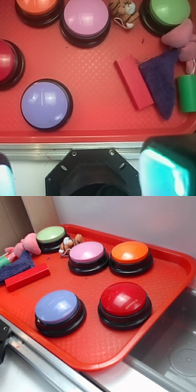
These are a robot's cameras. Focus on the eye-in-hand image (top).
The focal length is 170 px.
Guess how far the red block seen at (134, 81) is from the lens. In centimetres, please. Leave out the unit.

27.4

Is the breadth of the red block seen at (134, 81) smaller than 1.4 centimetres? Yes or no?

No.

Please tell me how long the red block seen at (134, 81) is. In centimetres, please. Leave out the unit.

8.8

